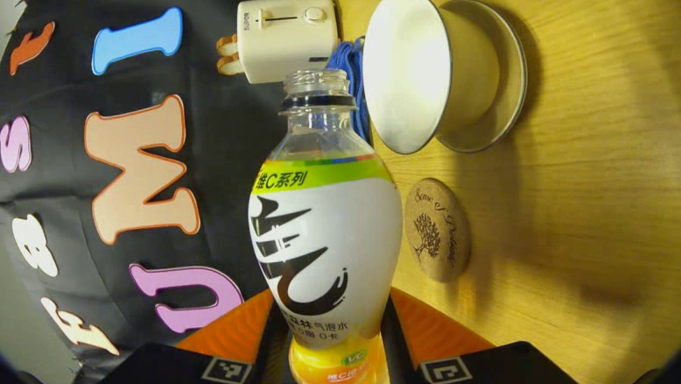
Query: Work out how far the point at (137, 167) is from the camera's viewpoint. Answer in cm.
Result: I'd say 53.8 cm.
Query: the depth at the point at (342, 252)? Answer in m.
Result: Looks like 0.088 m.
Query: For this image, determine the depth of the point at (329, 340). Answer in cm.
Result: 10.3 cm from the camera.
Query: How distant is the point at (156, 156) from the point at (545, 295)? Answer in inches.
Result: It's about 28.1 in.
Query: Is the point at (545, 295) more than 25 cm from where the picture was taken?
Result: Nope.
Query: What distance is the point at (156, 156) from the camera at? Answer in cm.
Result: I'd say 54.8 cm.
